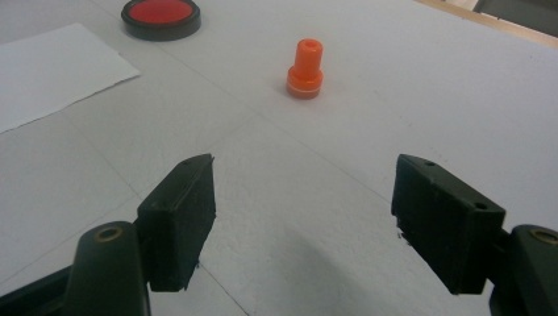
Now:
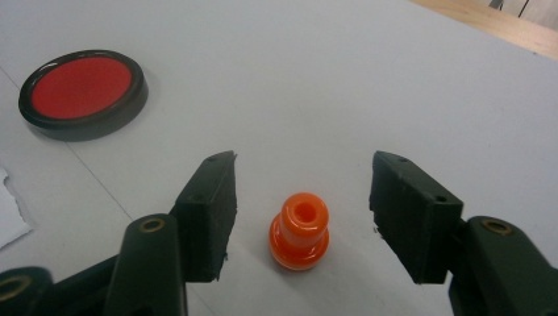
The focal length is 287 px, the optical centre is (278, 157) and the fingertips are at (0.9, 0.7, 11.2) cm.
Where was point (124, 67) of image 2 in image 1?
[188, 5]
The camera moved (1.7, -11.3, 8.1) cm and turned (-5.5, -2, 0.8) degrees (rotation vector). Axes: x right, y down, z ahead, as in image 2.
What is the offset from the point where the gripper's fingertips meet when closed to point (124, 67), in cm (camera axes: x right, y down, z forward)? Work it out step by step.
Same point in image 1: (188, 5)
Lens distortion: small
With the camera's turn undone = (188, 5) rotated by (5.5, 2, -0.8) degrees = (192, -29)
Disparity in y = -29 − 67 = -96 px
Pixels from centre = -29 − 157 = -186 px
Depth = (focal length × move down − pixels from centre × move ahead) ÷ disparity = (287 × (-11.3) − (-186) × 8.1) ÷ (-96) = (-3243.1 − (-1506.6)) ÷ (-96) = -1736.5 ÷ (-96) = 18.1 cm
Right of the camera = (x − centre x) × depth ÷ focal length = (124 − 278) × 18.1 ÷ 287 = -9.7 cm
Down from the camera = (y − centre y) × depth ÷ focal length = (67 − 157) × 18.1 ÷ 287 = -5.7 cm
From the fingertips = (right, down, depth) − fingertips = (-9.7, -5.7, 18.1) − (0.9, 0.7, 11.2) = (-10.6, -6.4, 6.9) cm
Between the fingers? no
